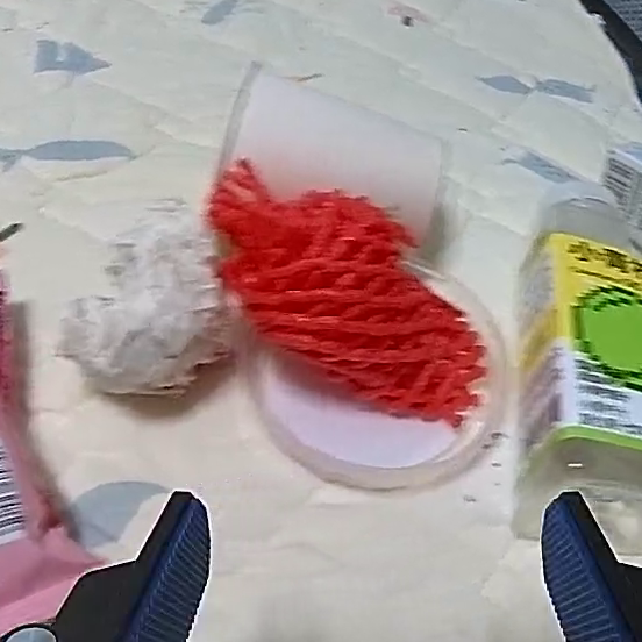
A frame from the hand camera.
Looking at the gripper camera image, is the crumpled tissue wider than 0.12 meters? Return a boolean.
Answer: false
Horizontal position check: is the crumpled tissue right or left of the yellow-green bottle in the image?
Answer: left
